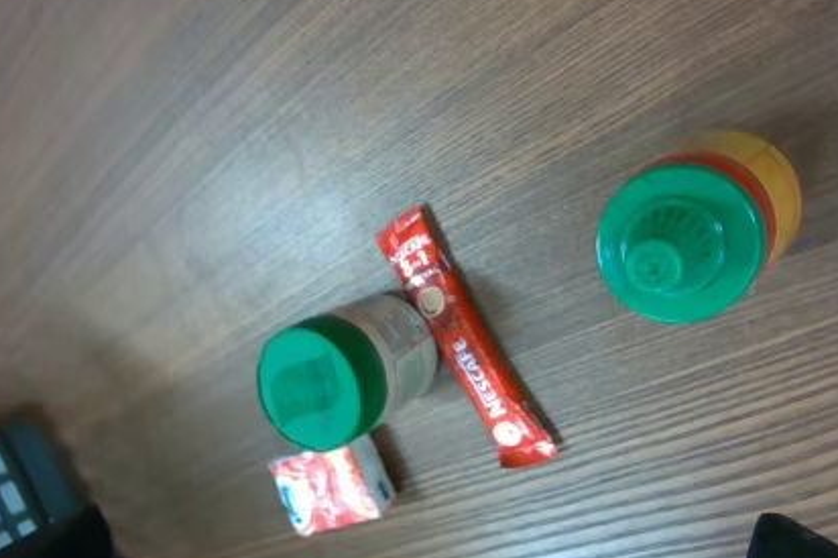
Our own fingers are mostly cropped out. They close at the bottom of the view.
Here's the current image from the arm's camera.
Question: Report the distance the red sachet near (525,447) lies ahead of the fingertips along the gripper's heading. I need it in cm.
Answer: 22.2

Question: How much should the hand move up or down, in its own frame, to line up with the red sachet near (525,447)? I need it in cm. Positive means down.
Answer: 14.9

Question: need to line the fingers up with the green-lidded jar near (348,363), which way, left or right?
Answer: left

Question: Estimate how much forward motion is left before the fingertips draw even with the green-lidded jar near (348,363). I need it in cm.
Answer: 19.8

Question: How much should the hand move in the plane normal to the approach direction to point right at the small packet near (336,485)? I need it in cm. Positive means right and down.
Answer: (-5.7, 20.1)

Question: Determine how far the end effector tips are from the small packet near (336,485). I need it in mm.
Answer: 327

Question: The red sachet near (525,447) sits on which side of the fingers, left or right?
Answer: right

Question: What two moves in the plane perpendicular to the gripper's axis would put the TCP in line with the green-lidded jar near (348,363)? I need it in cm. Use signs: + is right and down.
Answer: (-3.8, 8.4)

